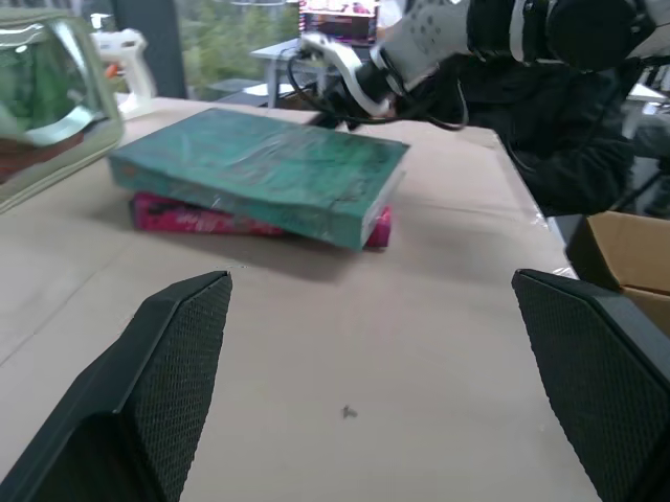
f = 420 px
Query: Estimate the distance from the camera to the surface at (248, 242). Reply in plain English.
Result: Around 35.9 cm.
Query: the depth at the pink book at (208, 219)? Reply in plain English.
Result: Estimated at 35.8 cm.
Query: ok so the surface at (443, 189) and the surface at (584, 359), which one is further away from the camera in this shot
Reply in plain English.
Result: It's the surface at (443, 189).
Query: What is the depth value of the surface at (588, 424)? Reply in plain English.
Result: About 7.2 cm from the camera.
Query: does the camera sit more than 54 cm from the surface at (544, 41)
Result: no
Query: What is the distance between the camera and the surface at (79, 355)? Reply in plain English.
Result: I'd say 24.9 cm.
